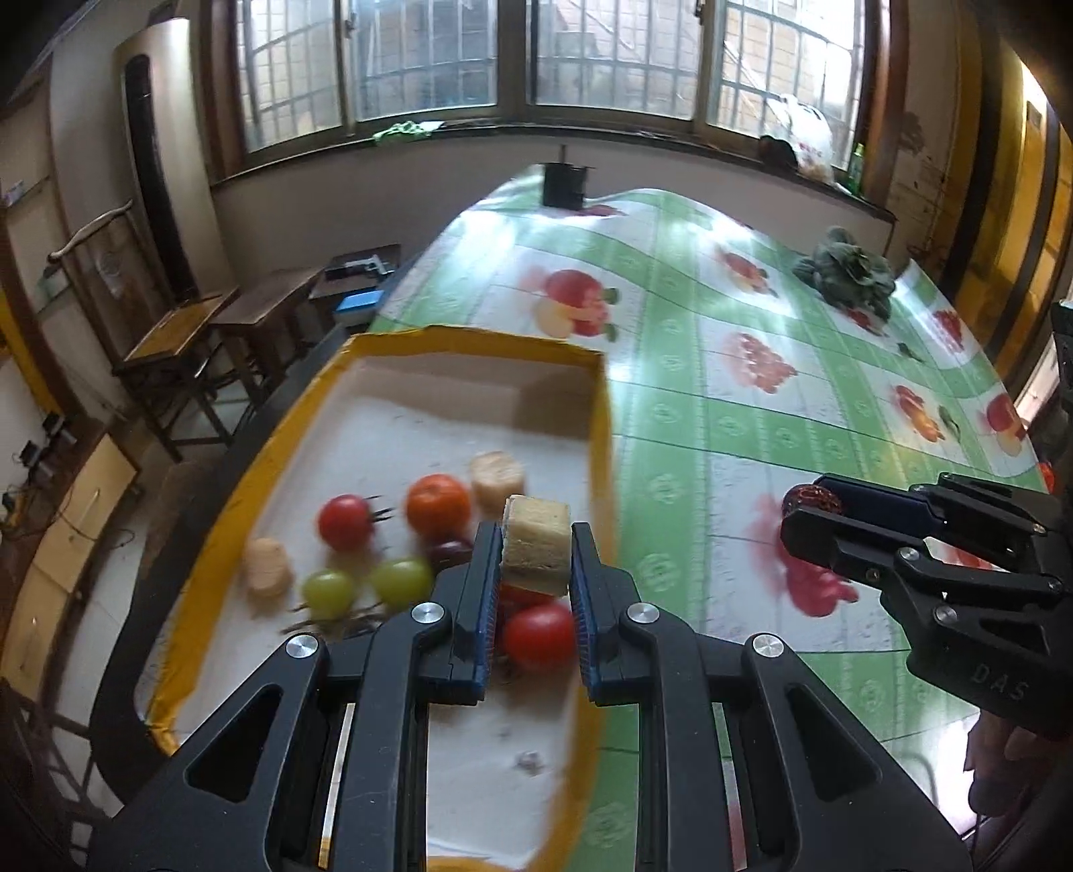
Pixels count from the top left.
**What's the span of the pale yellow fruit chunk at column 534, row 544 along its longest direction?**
26 mm.

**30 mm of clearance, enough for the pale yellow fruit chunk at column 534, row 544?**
Yes.

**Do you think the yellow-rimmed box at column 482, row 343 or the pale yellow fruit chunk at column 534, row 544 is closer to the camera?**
The pale yellow fruit chunk.

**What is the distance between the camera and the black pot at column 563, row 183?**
443 mm.

